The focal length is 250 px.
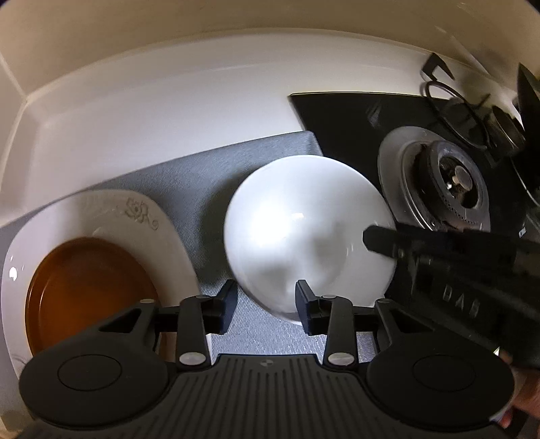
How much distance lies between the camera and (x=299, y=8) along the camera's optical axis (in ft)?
0.790

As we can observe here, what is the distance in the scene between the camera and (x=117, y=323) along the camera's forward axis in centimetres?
7.7

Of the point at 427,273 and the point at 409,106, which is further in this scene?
the point at 409,106

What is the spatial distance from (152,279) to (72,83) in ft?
0.927

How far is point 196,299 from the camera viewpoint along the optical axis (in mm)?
100

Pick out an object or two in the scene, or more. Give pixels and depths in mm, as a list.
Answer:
- white bowl (303,233): 170 mm
- patterned plate (111,219): 178 mm
- burner (452,182): 229 mm
- grey mat (209,169): 231 mm

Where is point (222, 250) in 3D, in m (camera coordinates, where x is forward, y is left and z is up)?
(0.209, 0.038, -0.020)

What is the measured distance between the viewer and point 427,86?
1.136 feet

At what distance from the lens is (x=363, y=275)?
163mm

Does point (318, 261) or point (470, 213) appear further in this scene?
point (470, 213)

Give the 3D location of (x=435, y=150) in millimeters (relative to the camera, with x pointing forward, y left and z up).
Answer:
(240, -196, 88)

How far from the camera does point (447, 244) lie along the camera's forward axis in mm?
141

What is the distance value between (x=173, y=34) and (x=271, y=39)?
0.426ft

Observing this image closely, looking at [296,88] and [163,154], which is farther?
[296,88]

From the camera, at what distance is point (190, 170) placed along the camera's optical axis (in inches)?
8.98

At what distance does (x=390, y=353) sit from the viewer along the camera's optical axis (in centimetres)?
5.9

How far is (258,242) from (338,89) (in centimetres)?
27.0

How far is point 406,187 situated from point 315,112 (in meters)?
0.139
